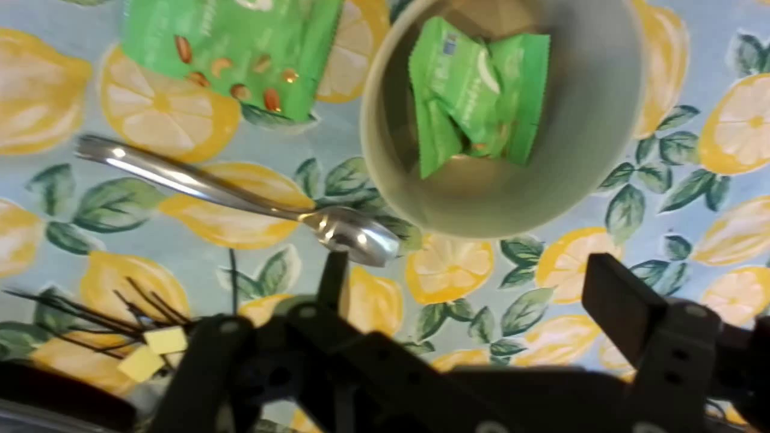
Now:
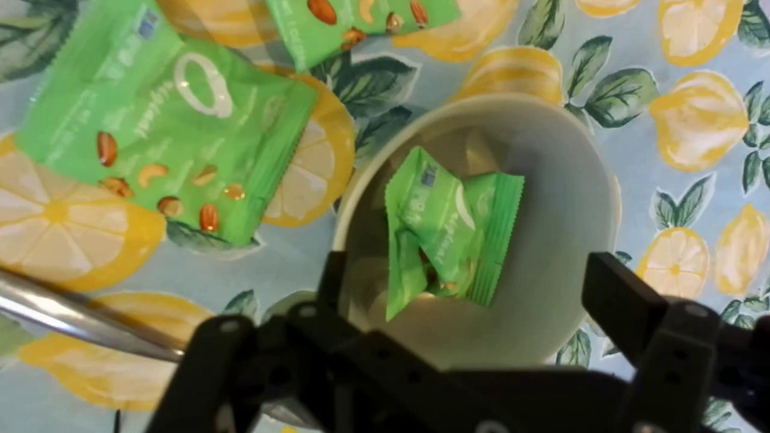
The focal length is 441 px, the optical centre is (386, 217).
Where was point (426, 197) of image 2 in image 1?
[448, 65]
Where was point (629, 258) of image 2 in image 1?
[696, 112]
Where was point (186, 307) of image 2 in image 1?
[266, 173]
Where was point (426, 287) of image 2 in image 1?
[461, 149]
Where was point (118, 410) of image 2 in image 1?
[231, 248]
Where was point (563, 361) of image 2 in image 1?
[612, 218]
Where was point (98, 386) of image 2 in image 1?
[217, 232]
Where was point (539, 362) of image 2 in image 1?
[559, 211]
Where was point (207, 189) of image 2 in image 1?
[266, 75]
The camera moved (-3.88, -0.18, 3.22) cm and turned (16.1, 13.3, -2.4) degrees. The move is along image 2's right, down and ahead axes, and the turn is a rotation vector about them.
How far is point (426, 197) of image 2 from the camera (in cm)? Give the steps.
Same point in image 1: (448, 65)
Lens distortion: small
Corrected for the turn = (448, 65) rotated by (-16.1, -13.3, 2.4) degrees = (347, 196)
Disparity in x = 347 - 426 = -79 px
Pixels from centre = 347 - 386 = -39 px
Depth = (focal length * move right - pixels from centre * move ahead) / disparity = (441 * (-3.88) - (-39) * 3.22) / (-79) = (-1711.08 - (-125.58)) / (-79) = -1585.5 / (-79) = 20.1 cm
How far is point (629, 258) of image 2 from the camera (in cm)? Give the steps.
Same point in image 1: (696, 112)
Lens distortion: small
Corrected for the turn = (696, 112) rotated by (-16.1, -13.3, 2.4) degrees = (559, 252)
Disparity in x = 559 - 629 = -70 px
Pixels from centre = 559 - 386 = 173 px
Depth = (focal length * move right - pixels from centre * move ahead) / disparity = (441 * (-3.88) - 173 * 3.22) / (-70) = (-1711.08 - 557.06) / (-70) = -2268.14 / (-70) = 32.4 cm
